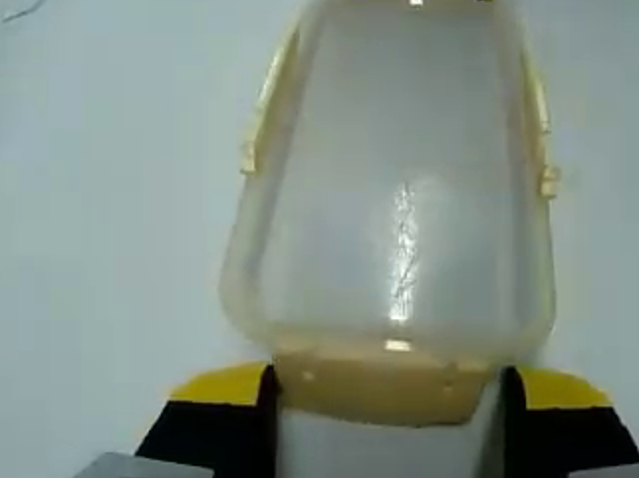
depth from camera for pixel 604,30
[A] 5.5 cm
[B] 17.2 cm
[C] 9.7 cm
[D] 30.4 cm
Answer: [B]
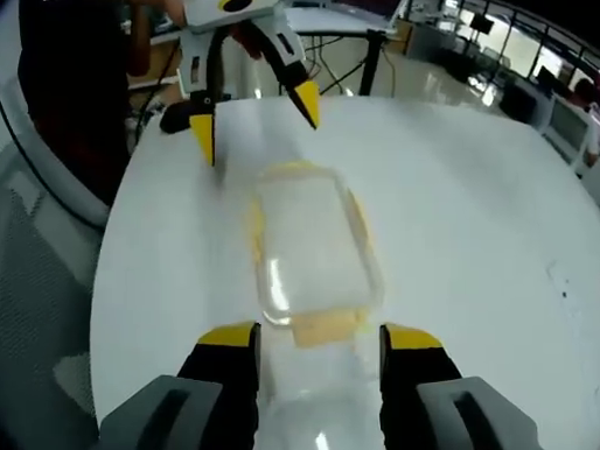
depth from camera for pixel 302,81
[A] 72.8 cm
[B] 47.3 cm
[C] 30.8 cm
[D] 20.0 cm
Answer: [D]
